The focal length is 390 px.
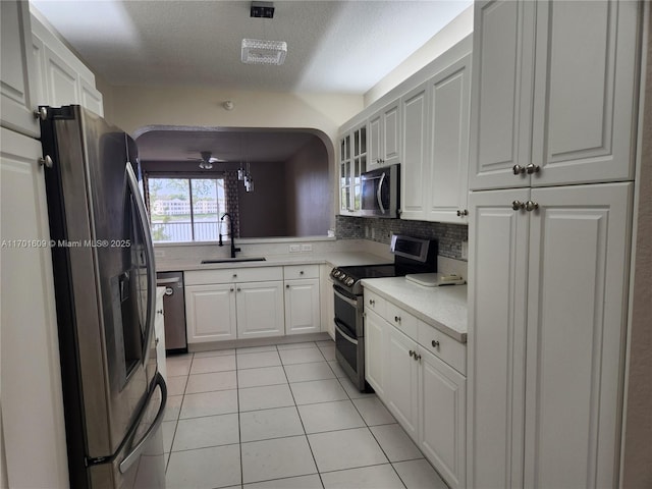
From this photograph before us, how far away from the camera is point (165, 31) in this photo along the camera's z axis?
2.61 m

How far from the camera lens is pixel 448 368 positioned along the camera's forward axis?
1764mm

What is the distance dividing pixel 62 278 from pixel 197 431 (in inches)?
68.8

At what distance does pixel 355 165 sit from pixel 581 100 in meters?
2.78

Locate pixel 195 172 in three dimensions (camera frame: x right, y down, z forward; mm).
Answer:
(-2993, -1642, 8953)

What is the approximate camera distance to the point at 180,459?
2.22 m

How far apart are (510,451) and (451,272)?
5.04 feet

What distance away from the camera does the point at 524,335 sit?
1.25 meters

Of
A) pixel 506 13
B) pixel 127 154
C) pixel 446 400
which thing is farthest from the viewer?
pixel 446 400

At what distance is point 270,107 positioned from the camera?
4086mm

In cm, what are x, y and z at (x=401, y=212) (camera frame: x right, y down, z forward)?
(53, -23, 275)

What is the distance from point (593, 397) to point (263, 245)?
3663mm

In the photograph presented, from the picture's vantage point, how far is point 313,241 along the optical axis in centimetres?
445

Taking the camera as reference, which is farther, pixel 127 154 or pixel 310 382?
pixel 310 382

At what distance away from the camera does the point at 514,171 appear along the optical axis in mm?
1247

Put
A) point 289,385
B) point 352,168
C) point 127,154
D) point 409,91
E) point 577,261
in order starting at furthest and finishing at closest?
1. point 352,168
2. point 289,385
3. point 409,91
4. point 127,154
5. point 577,261

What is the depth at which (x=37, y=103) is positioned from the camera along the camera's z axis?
1083mm

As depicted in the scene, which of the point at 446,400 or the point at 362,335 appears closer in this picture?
the point at 446,400

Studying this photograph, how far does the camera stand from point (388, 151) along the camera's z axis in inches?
115

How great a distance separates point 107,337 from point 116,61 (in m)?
2.79

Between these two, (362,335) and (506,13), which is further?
(362,335)

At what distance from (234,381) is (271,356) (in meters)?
0.60

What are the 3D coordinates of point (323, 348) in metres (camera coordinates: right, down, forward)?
(-0.03, 1.05, 3.93)
